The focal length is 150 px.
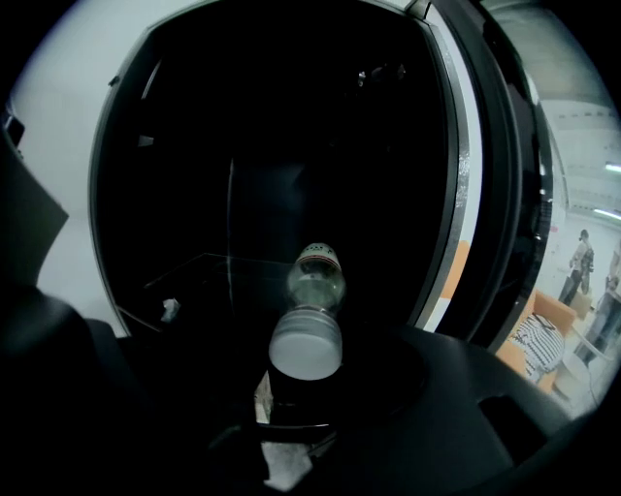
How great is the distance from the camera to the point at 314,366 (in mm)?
65

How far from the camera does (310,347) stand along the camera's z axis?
0.066 meters

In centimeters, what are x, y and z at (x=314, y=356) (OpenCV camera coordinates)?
(0.2, 5.8, 6.5)

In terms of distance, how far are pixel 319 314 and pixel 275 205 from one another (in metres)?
0.314

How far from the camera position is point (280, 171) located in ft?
1.074

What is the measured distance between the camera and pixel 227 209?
353 mm

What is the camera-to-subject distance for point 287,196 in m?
0.339

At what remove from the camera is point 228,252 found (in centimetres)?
37.2

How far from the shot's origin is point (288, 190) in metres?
0.335

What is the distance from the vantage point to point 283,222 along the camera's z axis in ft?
1.155

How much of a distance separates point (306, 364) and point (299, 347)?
0.012 meters

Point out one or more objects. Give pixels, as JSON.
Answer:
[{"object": "glass shelf", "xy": [195, 281]}, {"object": "single bottle", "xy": [313, 291]}]

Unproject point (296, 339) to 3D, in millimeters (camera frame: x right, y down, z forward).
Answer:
(-7, 48, 66)
